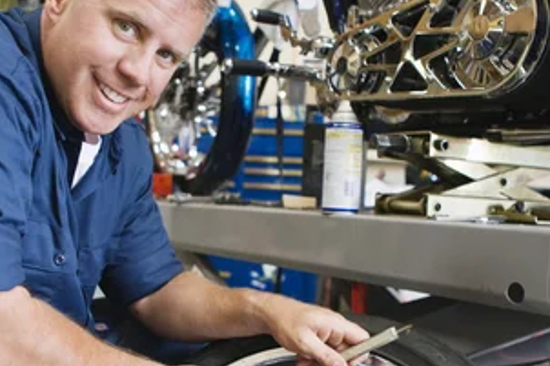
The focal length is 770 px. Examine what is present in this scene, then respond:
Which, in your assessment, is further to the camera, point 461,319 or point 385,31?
point 385,31

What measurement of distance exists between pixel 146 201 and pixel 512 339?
0.65 metres

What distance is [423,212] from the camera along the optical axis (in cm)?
152

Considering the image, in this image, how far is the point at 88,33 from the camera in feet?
3.48

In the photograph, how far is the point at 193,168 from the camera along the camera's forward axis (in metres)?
2.84

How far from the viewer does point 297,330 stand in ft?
3.39

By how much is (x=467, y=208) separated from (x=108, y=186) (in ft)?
2.34

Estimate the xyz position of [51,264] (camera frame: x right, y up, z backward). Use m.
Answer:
(-0.31, -0.11, -1.07)

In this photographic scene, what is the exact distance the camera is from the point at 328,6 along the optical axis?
6.78 ft

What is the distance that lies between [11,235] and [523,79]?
0.90m

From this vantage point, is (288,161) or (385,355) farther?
(288,161)

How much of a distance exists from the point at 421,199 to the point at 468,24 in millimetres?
336

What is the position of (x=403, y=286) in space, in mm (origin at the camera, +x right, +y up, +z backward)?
(216, -176, -1305)

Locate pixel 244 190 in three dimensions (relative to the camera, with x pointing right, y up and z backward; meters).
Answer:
(-0.15, -0.04, -3.86)

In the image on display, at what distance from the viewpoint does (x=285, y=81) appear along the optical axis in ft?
9.51

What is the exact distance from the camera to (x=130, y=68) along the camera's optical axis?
1.07 metres

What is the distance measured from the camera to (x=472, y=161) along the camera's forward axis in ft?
5.25

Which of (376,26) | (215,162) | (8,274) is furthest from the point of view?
(215,162)

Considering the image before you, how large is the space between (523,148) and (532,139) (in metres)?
0.06

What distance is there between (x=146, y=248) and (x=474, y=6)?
0.71m

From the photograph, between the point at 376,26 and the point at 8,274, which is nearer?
the point at 8,274

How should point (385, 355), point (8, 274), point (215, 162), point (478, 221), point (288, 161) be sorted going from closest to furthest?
1. point (8, 274)
2. point (385, 355)
3. point (478, 221)
4. point (215, 162)
5. point (288, 161)

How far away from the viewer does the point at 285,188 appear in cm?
365
